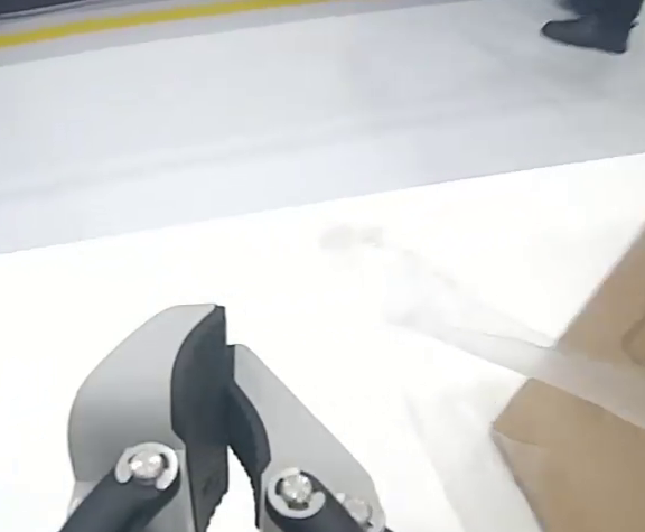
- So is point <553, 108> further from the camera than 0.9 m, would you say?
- Yep.
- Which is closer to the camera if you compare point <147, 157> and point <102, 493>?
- Point <102, 493>.
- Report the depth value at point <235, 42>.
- Roughly 1.93 m.
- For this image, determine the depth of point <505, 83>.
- Roughly 1.89 m.
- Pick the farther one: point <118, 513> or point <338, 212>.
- Point <338, 212>.
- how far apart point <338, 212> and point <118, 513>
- Roughly 0.33 m.
